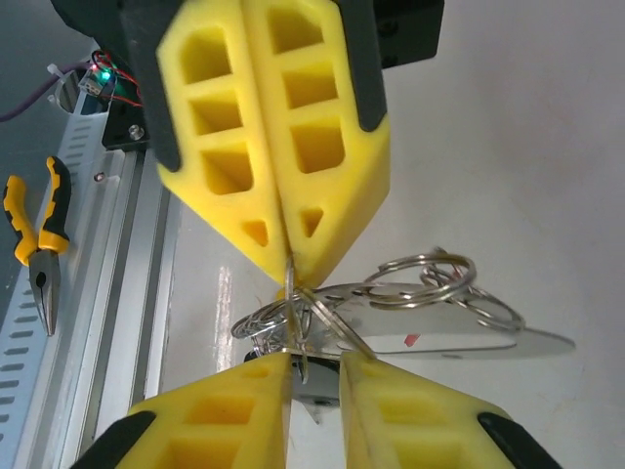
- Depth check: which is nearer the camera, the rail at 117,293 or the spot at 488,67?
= rail at 117,293
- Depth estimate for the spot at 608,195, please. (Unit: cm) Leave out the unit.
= 25.9
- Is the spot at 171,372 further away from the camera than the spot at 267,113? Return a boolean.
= true
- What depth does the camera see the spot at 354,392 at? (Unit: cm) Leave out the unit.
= 7.0
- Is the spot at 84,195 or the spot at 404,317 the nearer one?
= spot at 404,317
